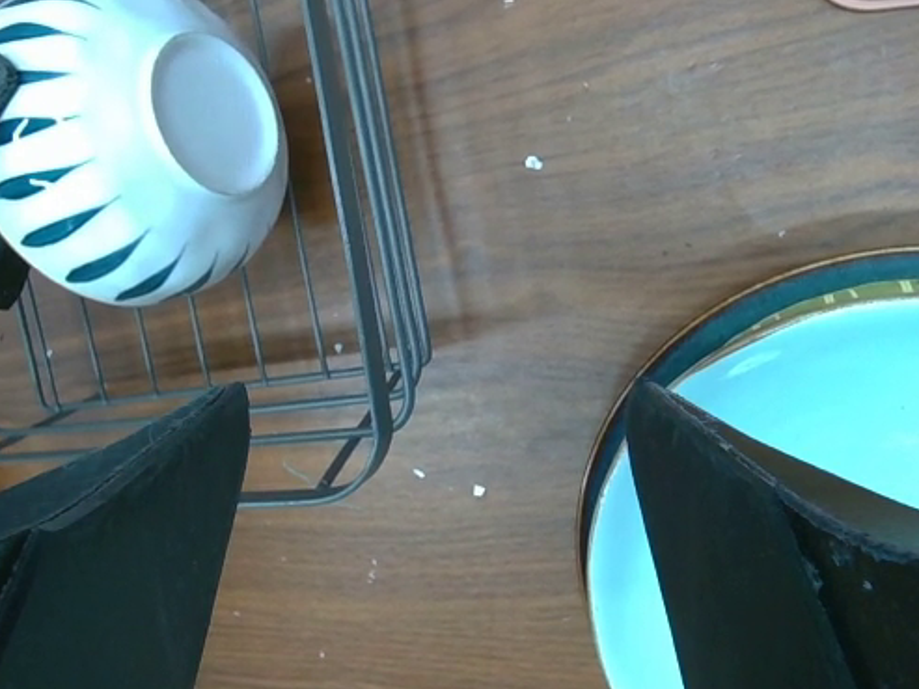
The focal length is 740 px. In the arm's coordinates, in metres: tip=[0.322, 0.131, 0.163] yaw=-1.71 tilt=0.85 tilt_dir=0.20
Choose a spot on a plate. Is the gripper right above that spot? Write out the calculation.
Plate: at (871, 364)
Where the gripper would land: (574, 322)
Error right in the image ≈ 0.098 m
Error up in the image ≈ -0.005 m
Image right, in the arm's axes = (cos(yaw), sin(yaw)) = (cos(-1.71), sin(-1.71)) = (-0.139, -0.990)
Image up, in the arm's axes = (-sin(yaw), cos(yaw)) = (0.990, -0.139)
Move = error right × image right + error up × image up = 0.098 × (-0.139, -0.990) + (-0.005) × (0.990, -0.139) = (-0.019, -0.096) m
Target = tip + move = (0.322, 0.131) + (-0.019, -0.096) = (0.303, 0.035) m
Distance to move = √((-0.019)² + (-0.096)²) = 0.098 m
Lined up (within 0.02 m)? 0.098 ≥ 0.02, so no
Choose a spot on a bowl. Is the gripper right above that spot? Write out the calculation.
Bowl: at (131, 166)
Where the gripper would land: (574, 322)
Error right in the image ≈ -0.104 m
Error up in the image ≈ 0.053 m
Image right, in the arm's axes = (cos(yaw), sin(yaw)) = (cos(-1.71), sin(-1.71)) = (-0.139, -0.990)
Image up, in the arm's axes = (-sin(yaw), cos(yaw)) = (0.990, -0.139)
Move = error right × image right + error up × image up = -0.104 × (-0.139, -0.990) + 0.053 × (0.990, -0.139) = (0.067, 0.096) m
Target = tip + move = (0.322, 0.131) + (0.067, 0.096) = (0.389, 0.227) m
Distance to move = √(0.067² + 0.096²) = 0.117 m
Lined up (within 0.02 m)? 0.117 ≥ 0.02, so no
